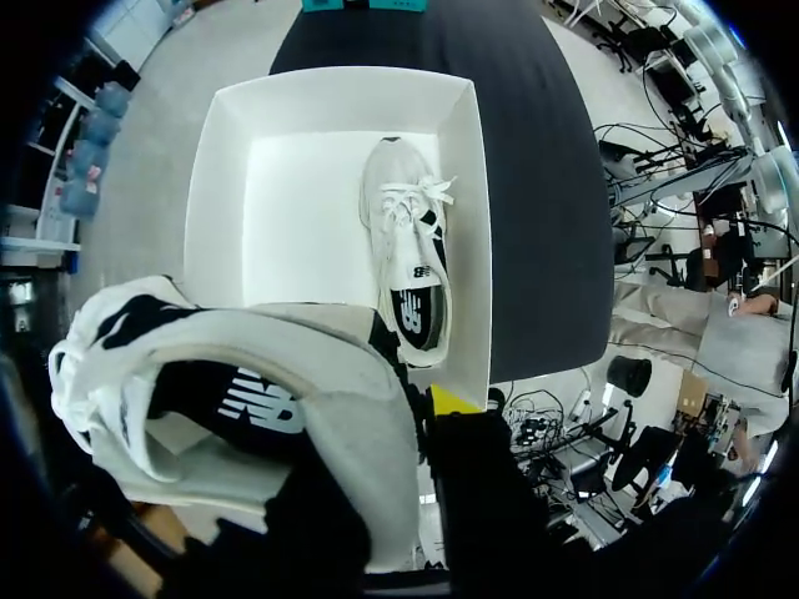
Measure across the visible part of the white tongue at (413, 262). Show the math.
Real size ≈ 6.9 cm
Endpoints: (411, 226), (415, 289)
Apparent size = √((415 - 411)² + (289 - 226)²) = 63 px
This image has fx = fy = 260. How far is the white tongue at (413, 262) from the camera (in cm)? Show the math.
Distance from the camera = focal length · real size / apparent size = 260 · 6.9 / 63 = 28.5 cm
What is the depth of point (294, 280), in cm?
33.9
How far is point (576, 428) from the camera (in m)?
1.342
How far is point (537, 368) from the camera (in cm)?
41.5
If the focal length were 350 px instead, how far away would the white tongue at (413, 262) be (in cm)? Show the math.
Distance from the camera = focal length · real size / apparent size = 350 · 6.9 / 63 = 38.3 cm
